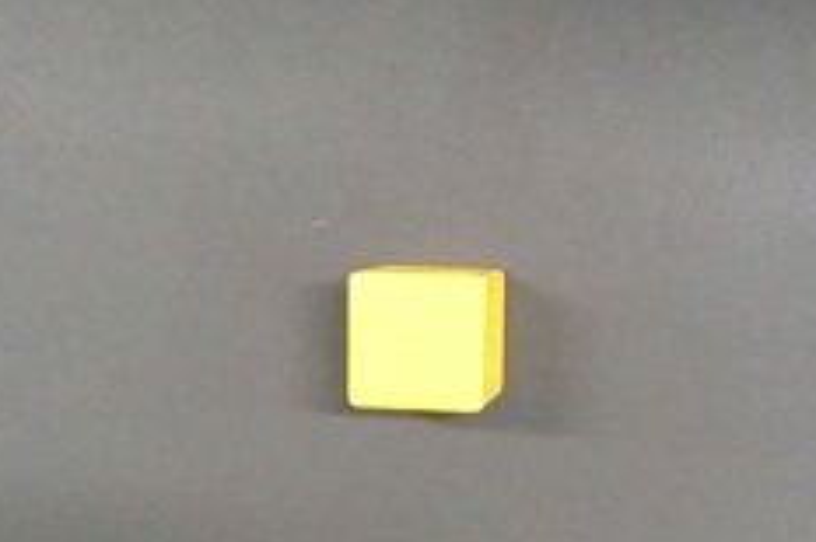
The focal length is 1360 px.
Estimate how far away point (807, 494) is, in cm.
53.4
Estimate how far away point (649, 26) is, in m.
0.52
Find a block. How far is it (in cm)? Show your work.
Pixel: (418, 323)
Edges: (348, 340), (502, 340)
Apparent size = 502 - 348 = 154 px
Actual size ≈ 5.6 cm
Depth = focal length * actual size / apparent size = 1360 * 5.6 / 154 = 49.5 cm
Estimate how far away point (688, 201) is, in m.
0.52
